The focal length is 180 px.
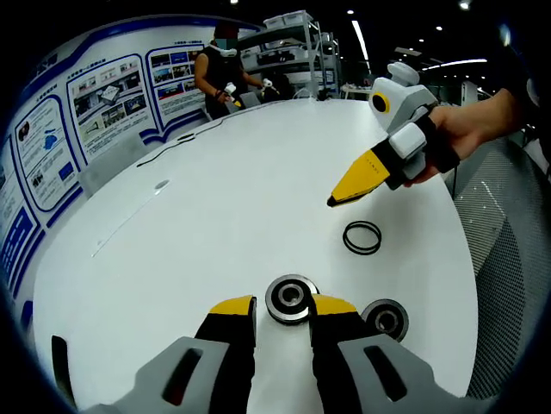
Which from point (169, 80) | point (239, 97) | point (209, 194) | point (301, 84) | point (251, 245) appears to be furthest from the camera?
point (301, 84)

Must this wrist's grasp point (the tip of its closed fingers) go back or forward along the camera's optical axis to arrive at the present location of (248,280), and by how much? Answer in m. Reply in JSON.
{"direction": "forward", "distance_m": 0.053}

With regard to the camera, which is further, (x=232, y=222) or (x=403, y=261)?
(x=232, y=222)

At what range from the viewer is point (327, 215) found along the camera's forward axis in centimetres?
22.5

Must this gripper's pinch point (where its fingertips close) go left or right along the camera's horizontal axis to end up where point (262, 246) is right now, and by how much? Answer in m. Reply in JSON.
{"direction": "left", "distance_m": 0.023}

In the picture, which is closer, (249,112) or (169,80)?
(249,112)

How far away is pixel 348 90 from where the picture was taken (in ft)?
12.809

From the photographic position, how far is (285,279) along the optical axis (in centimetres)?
14.4

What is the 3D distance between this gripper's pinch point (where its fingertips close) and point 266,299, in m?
0.024

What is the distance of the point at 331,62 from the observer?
2.369 m

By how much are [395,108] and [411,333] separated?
0.731 ft

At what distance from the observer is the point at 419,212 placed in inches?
7.89

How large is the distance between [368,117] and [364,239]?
704mm

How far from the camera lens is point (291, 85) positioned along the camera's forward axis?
6.949 feet

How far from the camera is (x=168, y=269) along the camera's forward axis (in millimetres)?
186

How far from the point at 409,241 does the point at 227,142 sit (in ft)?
1.835

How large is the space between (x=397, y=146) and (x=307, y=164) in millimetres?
229

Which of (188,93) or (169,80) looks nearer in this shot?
(169,80)

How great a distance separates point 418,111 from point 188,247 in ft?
0.995

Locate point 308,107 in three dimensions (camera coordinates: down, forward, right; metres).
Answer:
(-0.625, 0.957, 0.173)

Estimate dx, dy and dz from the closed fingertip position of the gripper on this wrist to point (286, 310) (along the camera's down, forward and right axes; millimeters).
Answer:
(16, 7, 1)

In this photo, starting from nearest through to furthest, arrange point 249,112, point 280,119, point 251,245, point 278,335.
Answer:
1. point 278,335
2. point 251,245
3. point 280,119
4. point 249,112

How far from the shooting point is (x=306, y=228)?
0.698 ft

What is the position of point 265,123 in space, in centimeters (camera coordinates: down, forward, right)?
(-36.3, 69.1, -5.9)

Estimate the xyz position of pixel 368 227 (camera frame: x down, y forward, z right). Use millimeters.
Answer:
(18, 197, 104)

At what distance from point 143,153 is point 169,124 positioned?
1.384 m

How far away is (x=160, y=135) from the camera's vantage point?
5.616 ft
